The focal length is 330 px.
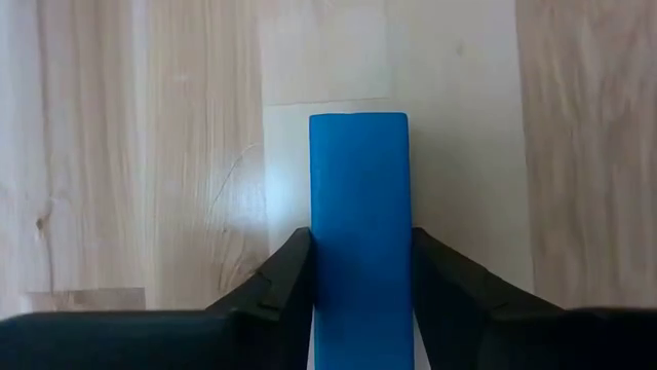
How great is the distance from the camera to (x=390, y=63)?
0.103 m

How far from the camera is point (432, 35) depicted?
102mm

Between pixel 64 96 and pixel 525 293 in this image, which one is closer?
pixel 525 293

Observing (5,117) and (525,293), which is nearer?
(525,293)

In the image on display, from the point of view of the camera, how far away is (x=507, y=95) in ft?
0.337

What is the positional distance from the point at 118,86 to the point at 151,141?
2.0 cm

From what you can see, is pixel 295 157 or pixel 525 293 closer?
pixel 525 293

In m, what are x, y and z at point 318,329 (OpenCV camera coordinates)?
(-0.003, 0.038, 0.089)

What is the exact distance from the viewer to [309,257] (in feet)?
0.278

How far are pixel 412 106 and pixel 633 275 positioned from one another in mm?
89

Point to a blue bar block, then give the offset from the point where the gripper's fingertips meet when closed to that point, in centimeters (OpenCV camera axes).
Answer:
(358,226), offset (-0.3, -0.9, -2.1)

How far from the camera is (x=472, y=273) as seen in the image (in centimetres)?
7.3

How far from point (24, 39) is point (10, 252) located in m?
0.068

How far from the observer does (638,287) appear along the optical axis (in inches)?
4.11

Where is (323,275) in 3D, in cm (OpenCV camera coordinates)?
(-0.2, 2.3, 8.9)

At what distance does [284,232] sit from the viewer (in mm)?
106

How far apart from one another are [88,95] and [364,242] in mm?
98

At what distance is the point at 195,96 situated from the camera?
10.4 cm
